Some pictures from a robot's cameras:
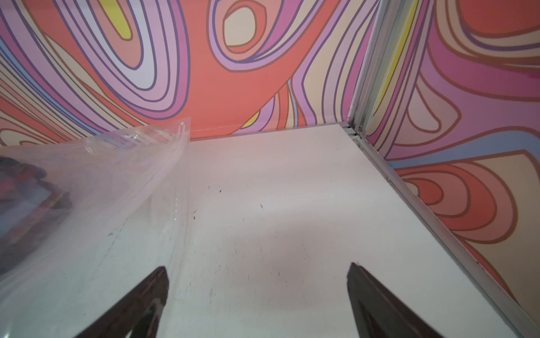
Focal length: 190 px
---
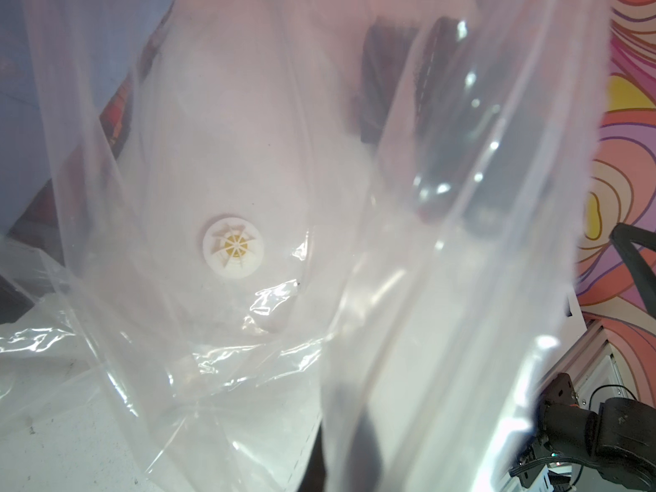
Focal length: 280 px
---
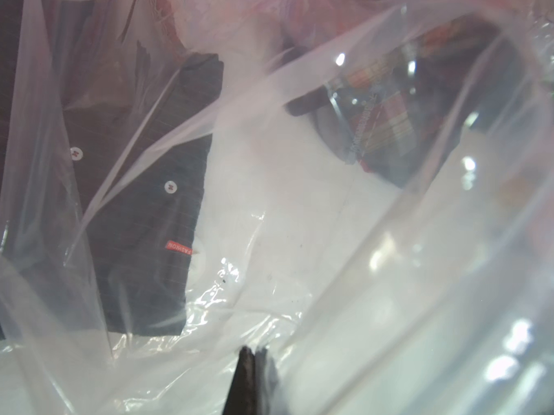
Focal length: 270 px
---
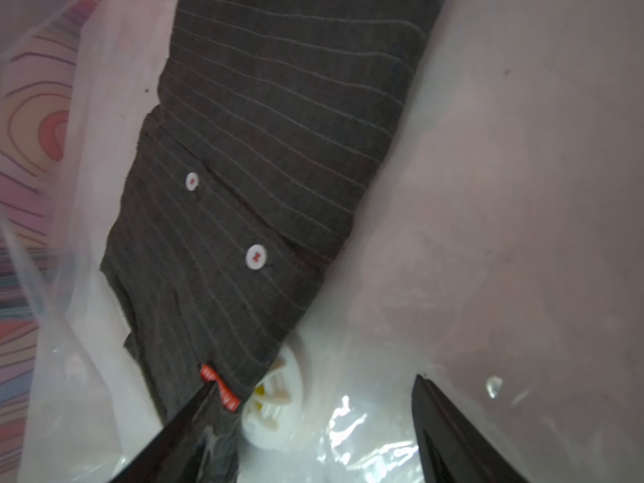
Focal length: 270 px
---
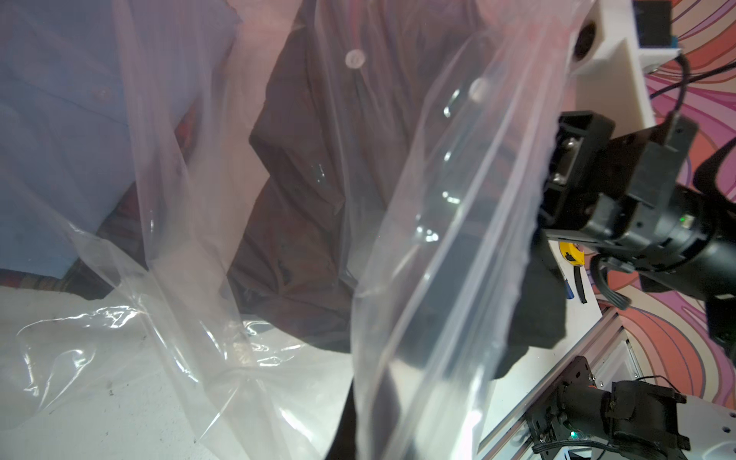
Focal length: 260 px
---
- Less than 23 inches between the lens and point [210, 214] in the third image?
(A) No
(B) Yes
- (B) Yes
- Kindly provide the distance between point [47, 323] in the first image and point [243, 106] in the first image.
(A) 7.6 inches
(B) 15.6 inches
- (B) 15.6 inches
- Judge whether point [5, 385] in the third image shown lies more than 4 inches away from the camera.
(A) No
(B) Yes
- (B) Yes
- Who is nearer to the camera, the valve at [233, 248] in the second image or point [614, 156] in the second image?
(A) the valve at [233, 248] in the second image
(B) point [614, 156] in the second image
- (A) the valve at [233, 248] in the second image
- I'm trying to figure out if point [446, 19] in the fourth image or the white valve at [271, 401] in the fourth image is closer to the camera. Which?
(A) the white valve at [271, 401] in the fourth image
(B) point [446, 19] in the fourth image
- (B) point [446, 19] in the fourth image
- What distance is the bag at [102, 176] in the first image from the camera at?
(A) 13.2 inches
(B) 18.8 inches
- (A) 13.2 inches
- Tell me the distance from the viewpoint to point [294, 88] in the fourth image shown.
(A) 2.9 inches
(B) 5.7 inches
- (B) 5.7 inches
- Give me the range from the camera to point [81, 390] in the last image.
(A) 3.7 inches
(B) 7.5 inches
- (B) 7.5 inches
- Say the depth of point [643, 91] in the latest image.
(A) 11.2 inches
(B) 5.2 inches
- (B) 5.2 inches
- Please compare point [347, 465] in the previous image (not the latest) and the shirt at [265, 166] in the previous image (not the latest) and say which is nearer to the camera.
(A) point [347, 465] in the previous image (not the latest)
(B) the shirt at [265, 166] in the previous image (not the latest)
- (A) point [347, 465] in the previous image (not the latest)
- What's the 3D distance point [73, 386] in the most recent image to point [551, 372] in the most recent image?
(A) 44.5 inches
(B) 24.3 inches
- (B) 24.3 inches
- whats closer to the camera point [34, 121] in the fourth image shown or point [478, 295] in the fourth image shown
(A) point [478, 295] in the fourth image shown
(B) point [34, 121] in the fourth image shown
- (A) point [478, 295] in the fourth image shown
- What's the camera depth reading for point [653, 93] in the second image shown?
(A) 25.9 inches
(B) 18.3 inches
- (B) 18.3 inches
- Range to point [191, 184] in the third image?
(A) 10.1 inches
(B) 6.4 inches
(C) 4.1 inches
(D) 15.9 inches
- (A) 10.1 inches
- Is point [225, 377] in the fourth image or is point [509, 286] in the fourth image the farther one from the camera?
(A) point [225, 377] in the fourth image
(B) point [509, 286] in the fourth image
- (A) point [225, 377] in the fourth image
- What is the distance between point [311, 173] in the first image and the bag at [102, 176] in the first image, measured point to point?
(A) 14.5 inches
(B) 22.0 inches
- (A) 14.5 inches
